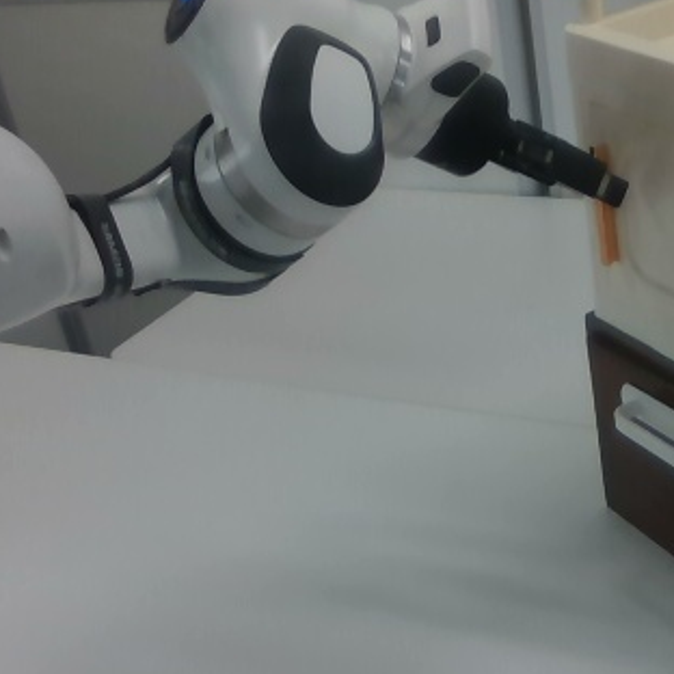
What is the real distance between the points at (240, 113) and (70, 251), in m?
0.169
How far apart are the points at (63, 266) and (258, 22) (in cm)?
22.6
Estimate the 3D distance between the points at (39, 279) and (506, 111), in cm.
39.5
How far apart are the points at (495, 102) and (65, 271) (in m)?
0.369
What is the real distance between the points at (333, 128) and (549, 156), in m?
0.190
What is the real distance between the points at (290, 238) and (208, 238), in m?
0.055
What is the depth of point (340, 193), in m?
0.796
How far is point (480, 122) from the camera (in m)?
0.913
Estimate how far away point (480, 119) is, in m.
0.913
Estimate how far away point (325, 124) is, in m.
0.781
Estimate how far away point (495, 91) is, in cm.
92.2
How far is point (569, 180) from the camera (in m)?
0.938
